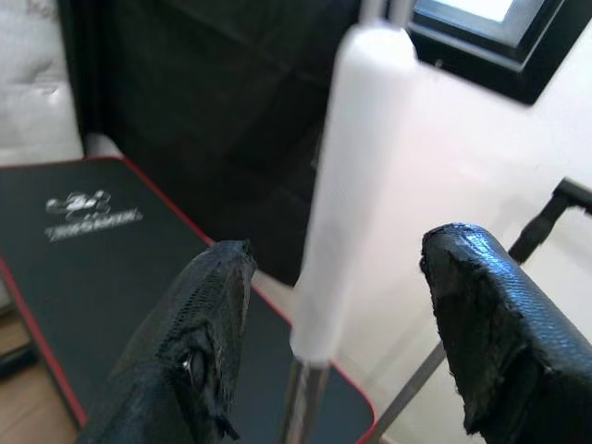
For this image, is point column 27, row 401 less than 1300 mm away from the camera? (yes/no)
yes
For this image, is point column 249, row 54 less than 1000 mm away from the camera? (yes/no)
yes
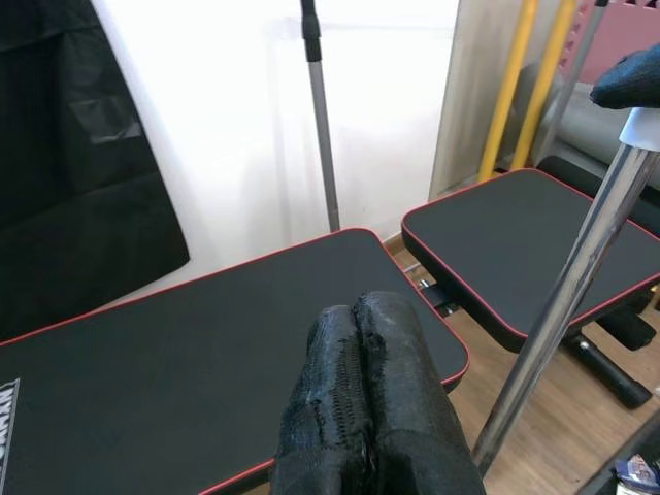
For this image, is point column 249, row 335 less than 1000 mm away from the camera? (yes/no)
yes
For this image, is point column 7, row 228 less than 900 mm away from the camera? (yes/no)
yes
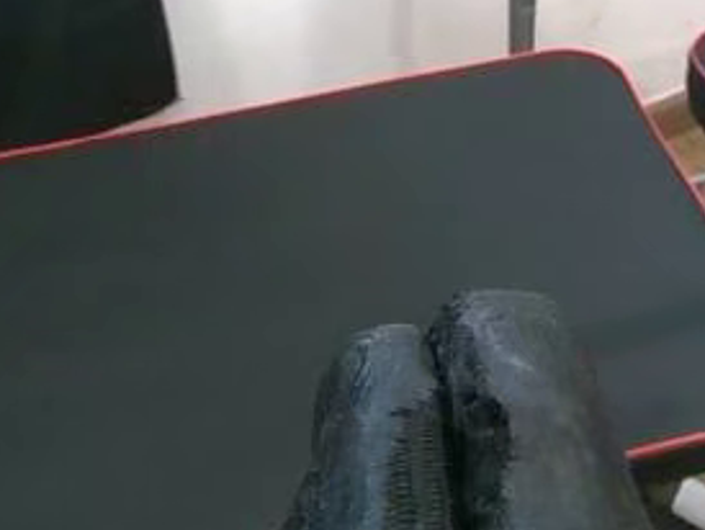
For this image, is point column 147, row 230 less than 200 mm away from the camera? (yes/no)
no
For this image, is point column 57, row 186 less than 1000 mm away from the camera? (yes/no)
yes
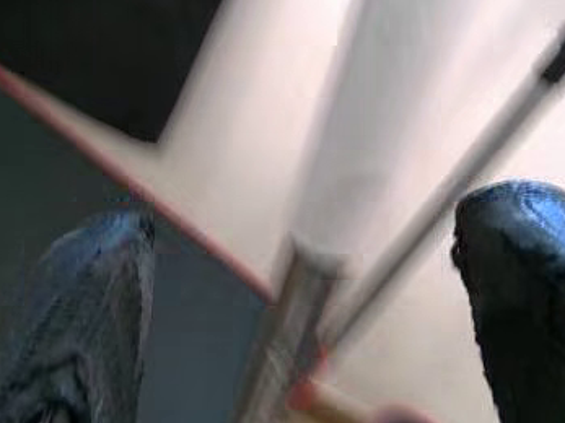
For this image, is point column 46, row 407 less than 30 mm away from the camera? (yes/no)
no
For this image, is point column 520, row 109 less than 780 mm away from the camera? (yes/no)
yes
